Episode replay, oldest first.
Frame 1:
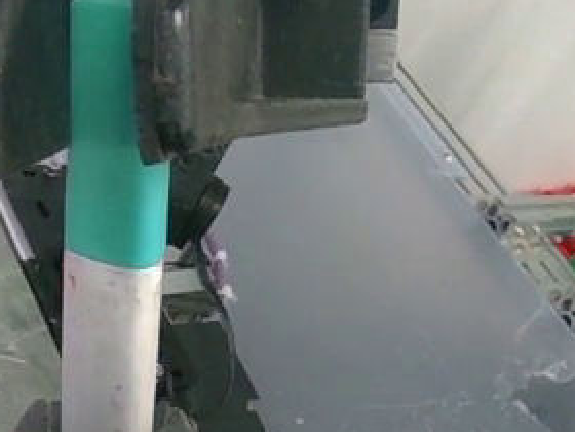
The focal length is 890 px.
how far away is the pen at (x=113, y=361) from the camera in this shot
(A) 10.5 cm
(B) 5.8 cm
A

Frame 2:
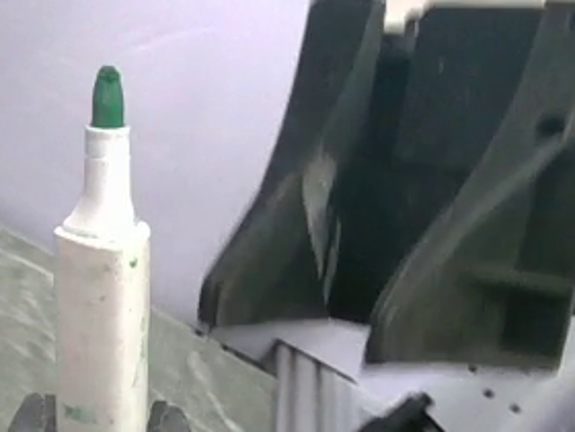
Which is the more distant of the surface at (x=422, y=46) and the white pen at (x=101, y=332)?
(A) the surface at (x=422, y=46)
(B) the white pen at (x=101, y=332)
A

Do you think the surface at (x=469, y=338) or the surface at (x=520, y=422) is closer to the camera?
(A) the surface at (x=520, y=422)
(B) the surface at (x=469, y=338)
B

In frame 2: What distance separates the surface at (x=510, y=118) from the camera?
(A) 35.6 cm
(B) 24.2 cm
B

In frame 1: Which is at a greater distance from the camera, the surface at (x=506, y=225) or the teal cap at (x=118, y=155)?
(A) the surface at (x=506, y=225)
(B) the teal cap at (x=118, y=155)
A

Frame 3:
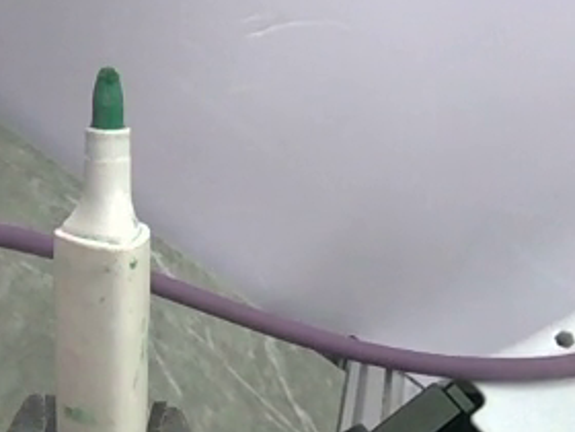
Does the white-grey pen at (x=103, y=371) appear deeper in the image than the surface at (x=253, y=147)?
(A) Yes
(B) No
B

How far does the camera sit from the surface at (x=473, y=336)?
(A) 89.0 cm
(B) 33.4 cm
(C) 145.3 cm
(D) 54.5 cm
A

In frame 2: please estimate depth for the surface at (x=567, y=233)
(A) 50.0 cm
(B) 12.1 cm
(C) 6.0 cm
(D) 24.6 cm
D

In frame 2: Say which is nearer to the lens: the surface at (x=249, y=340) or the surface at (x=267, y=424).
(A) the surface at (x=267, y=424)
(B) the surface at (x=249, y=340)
A

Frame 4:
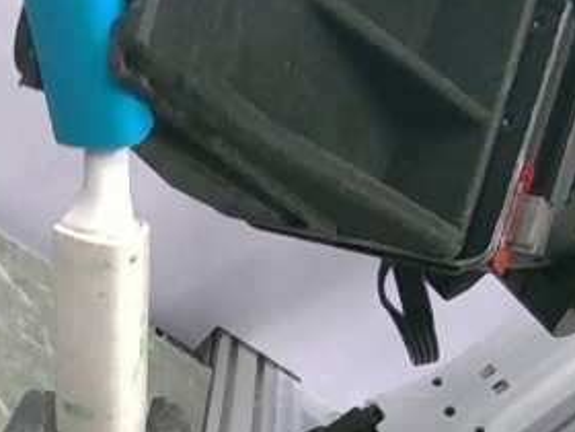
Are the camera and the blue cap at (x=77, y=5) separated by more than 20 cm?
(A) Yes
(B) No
B

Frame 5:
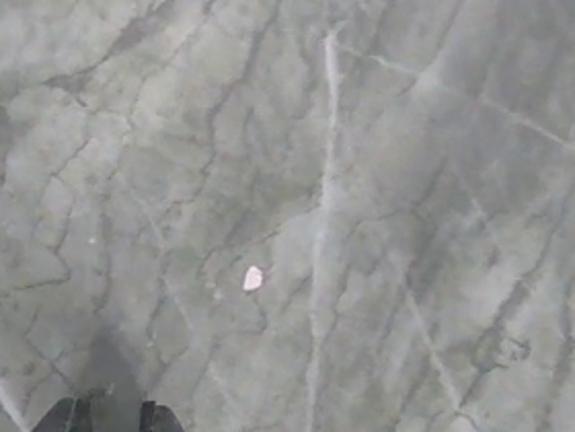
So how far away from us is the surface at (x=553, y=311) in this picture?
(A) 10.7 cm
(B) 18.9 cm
B

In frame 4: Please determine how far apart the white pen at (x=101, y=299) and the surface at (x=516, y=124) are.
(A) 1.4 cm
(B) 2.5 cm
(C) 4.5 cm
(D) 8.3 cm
D

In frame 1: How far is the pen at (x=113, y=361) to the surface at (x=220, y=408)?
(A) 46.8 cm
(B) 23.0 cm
A

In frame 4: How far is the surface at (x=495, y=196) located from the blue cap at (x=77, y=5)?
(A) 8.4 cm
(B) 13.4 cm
A

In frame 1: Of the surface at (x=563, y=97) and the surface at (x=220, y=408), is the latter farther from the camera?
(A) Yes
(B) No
B

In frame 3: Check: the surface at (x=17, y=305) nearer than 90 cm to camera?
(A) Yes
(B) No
A

